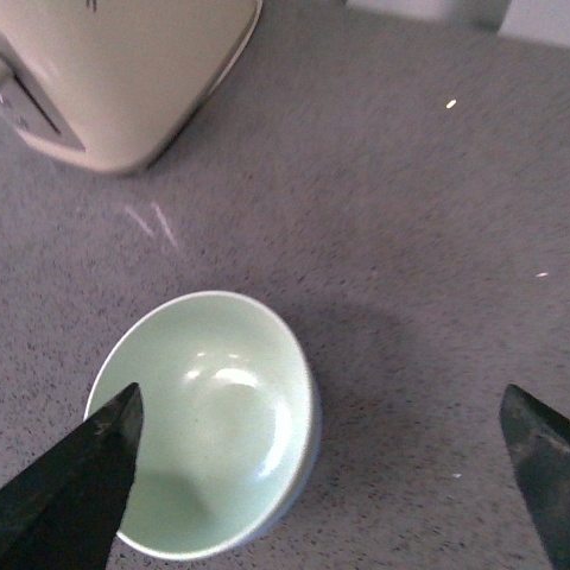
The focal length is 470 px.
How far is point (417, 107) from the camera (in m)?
0.37
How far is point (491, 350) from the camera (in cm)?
28.6
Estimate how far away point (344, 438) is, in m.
0.28
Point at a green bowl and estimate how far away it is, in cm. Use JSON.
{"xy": [216, 362], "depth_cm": 29.8}
